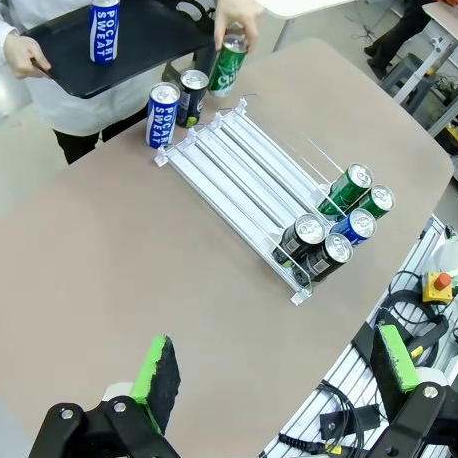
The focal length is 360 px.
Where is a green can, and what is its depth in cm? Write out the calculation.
Position in the image: (354, 182)
Edge pixels: (335, 181), (355, 201)
Size in pixels = sqrt((355 - 335)^2 + (201 - 181)^2) = 28 px
Real size: about 5.1 cm
Depth = focal length * real size / size in pixels = 360 * 5.1 / 28 = 65.6 cm
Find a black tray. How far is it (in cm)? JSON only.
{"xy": [159, 34], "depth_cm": 63.1}
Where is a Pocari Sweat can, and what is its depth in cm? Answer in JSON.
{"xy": [163, 94], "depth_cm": 57.1}
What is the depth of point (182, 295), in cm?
58.3
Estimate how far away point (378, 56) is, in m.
2.369
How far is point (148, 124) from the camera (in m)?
0.624
